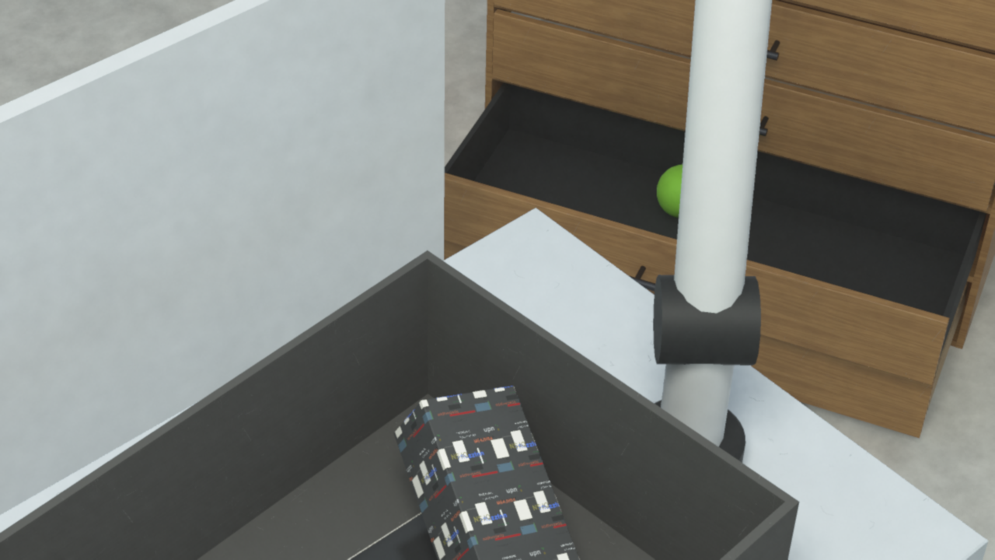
**How far from the spot at (561, 417) is the spot at (815, 2)? In feet, please. A rough figure will do. Just the number.**
3

**How far is the spot at (561, 417) from where the picture was taken? In feet, please. A rough figure will do. Just the number.**
5

**Estimate how far from the lens the spot at (391, 403) is. In feet, please. A rough figure will do. Just the number.**
6

**How far back is the spot at (34, 32) relative to the spot at (734, 277), as seen by the camera? In feet, please. A rough figure will do. Just the number.**
6

